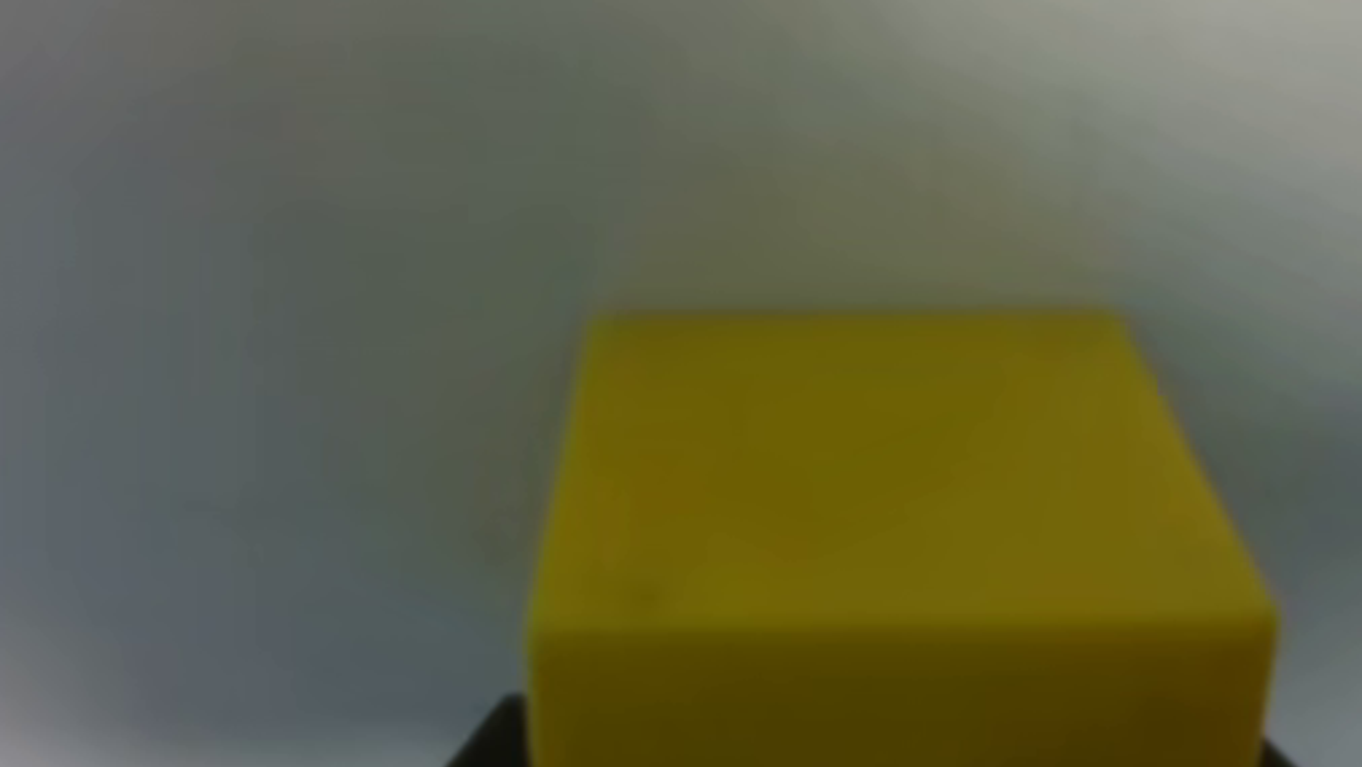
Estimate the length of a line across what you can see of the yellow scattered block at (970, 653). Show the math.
True size ≈ 4.1 cm
Edge pixels: (531, 653), (1271, 653)
Size in the image = 1271 − 531 = 740 px
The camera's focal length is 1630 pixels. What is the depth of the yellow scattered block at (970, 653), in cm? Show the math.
Depth = focal length × true size ÷ size in the image = 1630 × 4.1 ÷ 740 = 9.0 cm
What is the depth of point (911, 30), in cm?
11.2
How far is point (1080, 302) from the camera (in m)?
0.123
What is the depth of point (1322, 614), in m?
0.133
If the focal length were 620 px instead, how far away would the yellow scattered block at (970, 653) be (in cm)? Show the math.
Depth = focal length × true size ÷ size in the image = 620 × 4.1 ÷ 740 = 3.4 cm
